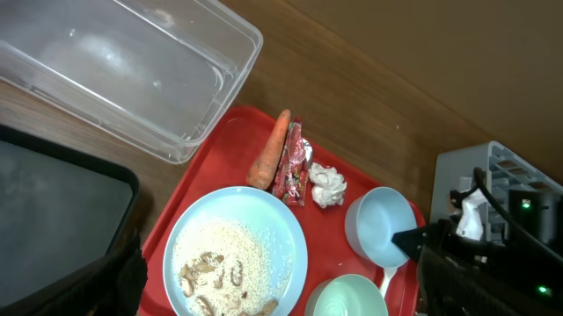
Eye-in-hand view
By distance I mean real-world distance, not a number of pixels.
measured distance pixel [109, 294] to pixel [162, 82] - 0.38 m
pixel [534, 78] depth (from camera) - 0.54 m
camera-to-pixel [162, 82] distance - 0.40 m
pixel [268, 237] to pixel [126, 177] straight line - 0.20 m
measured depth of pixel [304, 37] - 0.54 m
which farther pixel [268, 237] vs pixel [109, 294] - pixel [268, 237]
